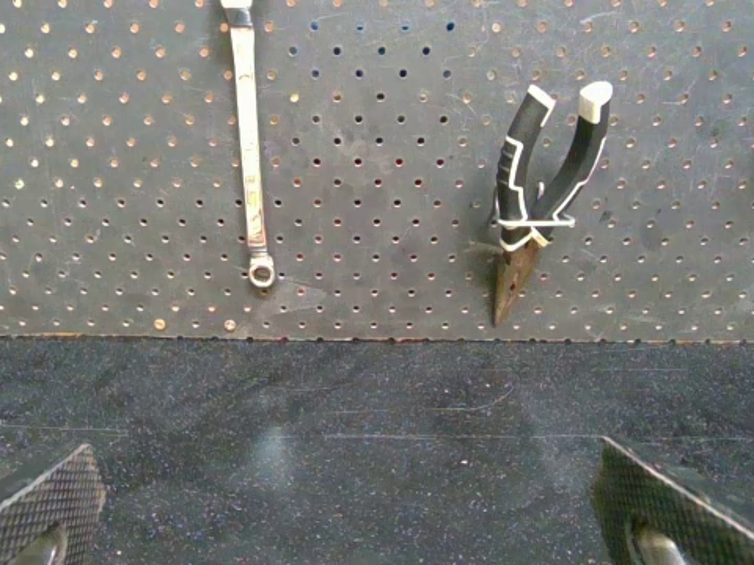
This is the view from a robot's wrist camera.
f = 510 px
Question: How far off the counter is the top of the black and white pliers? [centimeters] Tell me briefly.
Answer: It reaches 17.8 cm.

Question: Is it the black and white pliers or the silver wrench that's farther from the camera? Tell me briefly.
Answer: The silver wrench, it's more distant.

